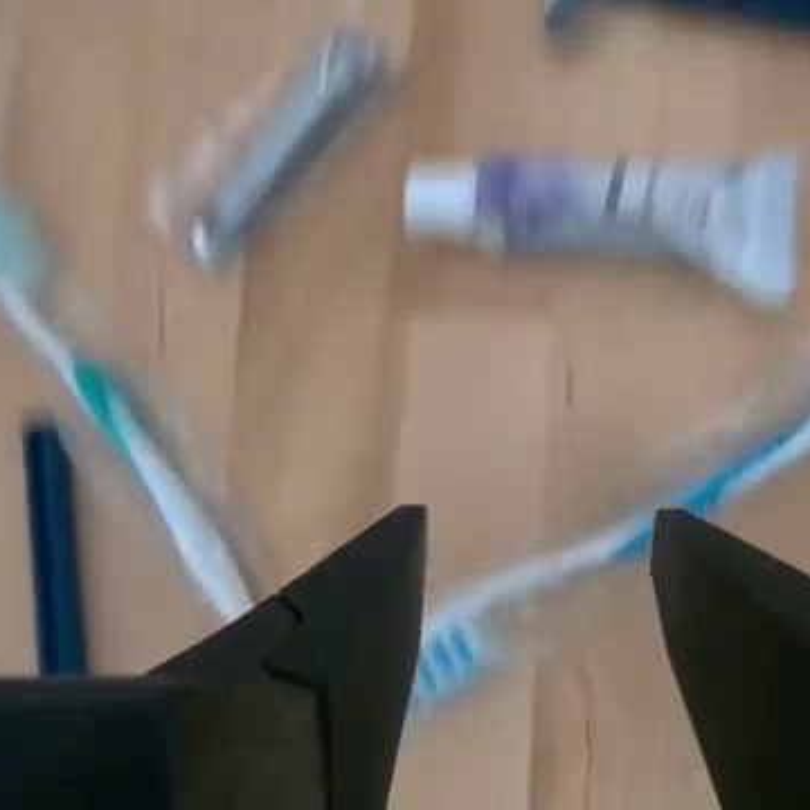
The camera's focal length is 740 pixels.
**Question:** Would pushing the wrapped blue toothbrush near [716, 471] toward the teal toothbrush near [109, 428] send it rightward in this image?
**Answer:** No

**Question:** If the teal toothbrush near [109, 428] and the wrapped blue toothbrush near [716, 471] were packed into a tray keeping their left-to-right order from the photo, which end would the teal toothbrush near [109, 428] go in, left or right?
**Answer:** Left

